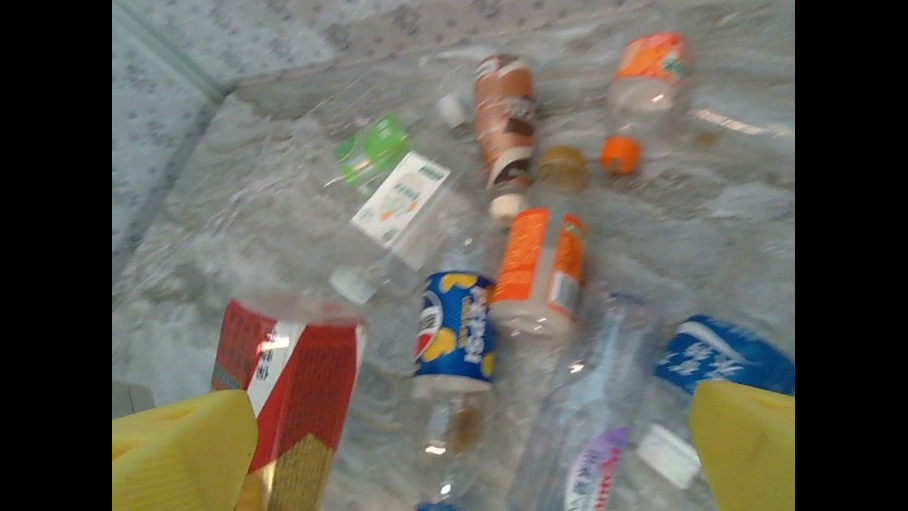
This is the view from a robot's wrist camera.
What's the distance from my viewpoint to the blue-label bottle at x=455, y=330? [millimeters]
308 millimeters

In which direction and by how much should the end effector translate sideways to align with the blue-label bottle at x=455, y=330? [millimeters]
Left 9 millimeters

